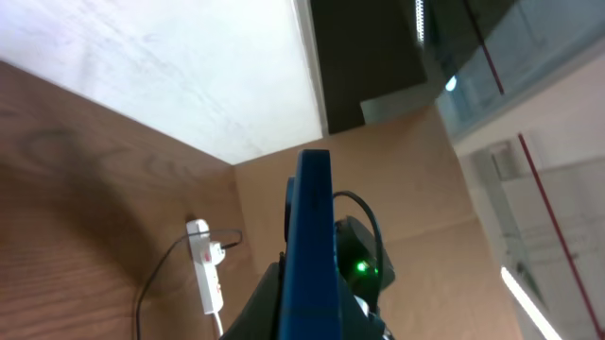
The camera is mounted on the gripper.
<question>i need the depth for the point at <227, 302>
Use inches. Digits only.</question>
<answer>31.2</answer>
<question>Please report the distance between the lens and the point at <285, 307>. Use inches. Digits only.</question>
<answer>2.5</answer>
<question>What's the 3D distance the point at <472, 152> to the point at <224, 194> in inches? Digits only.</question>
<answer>114.3</answer>
